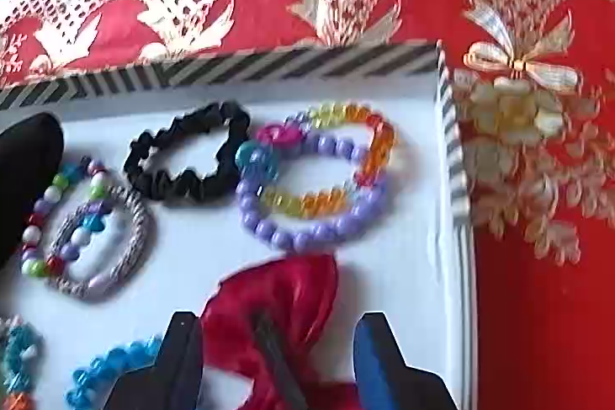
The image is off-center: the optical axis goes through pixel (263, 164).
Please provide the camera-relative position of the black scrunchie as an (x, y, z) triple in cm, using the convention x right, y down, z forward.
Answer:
-5.2, -0.5, 24.3
